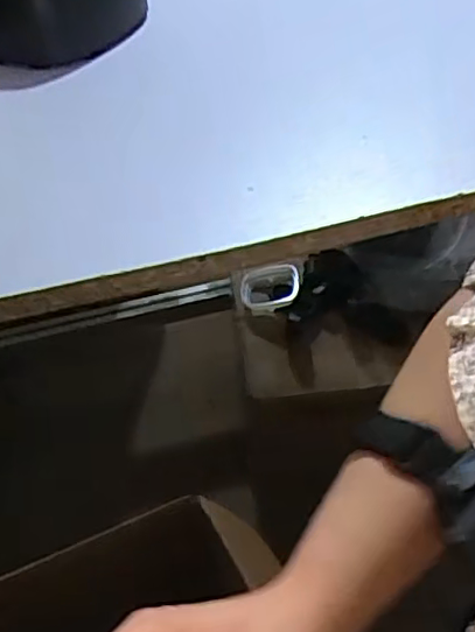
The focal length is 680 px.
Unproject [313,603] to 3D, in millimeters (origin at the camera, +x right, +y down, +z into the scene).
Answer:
(36, 136, 313)

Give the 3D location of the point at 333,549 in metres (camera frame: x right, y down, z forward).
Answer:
(0.047, 0.115, 0.327)

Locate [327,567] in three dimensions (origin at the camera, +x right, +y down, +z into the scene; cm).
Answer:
(4.3, 12.1, 32.1)

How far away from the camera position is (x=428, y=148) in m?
0.985

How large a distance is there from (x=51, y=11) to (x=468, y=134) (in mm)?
637

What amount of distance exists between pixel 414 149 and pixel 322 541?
2.509 feet

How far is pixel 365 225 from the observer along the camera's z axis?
0.401 meters

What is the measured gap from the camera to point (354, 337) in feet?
3.048

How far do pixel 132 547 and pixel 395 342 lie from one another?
441mm

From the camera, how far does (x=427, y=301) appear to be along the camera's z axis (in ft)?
3.336

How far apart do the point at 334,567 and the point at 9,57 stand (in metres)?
0.466

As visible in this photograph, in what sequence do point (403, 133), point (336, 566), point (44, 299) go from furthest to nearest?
point (403, 133) > point (44, 299) > point (336, 566)

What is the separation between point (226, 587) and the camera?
0.745 meters

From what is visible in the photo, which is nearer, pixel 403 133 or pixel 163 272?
pixel 163 272

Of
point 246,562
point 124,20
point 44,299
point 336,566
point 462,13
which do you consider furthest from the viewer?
point 462,13

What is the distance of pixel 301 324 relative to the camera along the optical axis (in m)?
0.954

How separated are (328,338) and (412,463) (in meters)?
0.598

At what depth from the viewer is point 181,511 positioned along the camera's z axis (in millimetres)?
741

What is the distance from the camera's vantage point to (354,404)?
0.930 metres

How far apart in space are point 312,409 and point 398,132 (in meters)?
0.394

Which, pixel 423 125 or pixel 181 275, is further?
pixel 423 125

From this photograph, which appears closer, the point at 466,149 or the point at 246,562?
the point at 246,562

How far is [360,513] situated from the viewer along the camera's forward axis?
1.104ft
